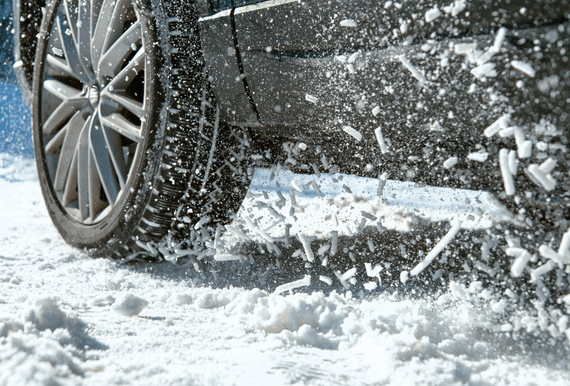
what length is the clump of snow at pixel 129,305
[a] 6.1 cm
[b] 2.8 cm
a
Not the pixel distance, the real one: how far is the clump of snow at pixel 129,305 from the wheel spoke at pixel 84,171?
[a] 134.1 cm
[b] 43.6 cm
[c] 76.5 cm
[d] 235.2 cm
b
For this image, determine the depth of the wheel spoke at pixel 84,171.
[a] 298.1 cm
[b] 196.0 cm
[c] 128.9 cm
c
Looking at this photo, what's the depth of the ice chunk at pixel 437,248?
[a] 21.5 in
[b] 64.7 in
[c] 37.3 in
c
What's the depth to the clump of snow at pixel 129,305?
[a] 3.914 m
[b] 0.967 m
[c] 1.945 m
b
